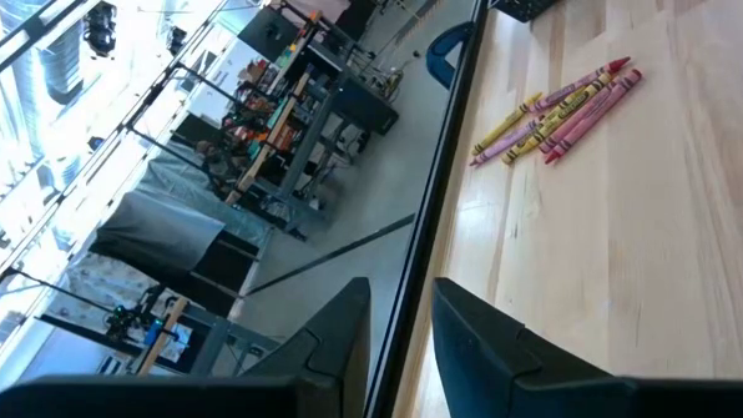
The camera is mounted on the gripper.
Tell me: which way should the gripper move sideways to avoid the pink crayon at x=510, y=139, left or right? left
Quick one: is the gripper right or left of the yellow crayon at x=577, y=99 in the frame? left
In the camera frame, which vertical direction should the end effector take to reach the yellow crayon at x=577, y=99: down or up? up
